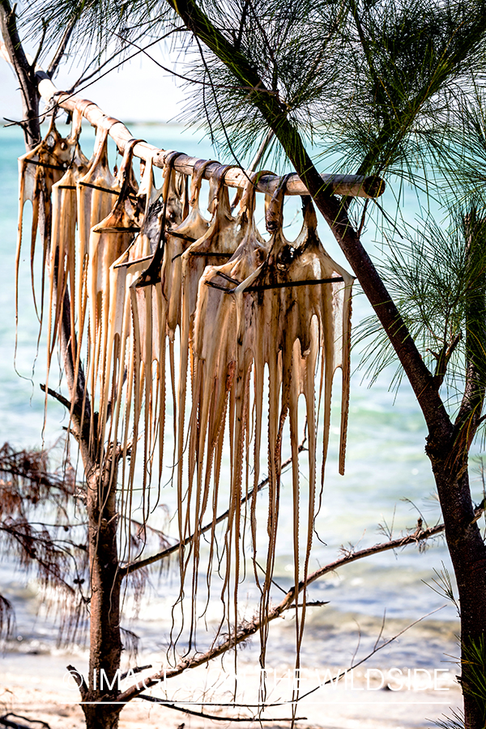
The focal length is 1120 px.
### What's the distance from my viewpoint to the bare twig @ (279, 610)?
A: 3.3 metres
B: 1.7 metres
C: 6.4 metres
D: 12.4 metres
A

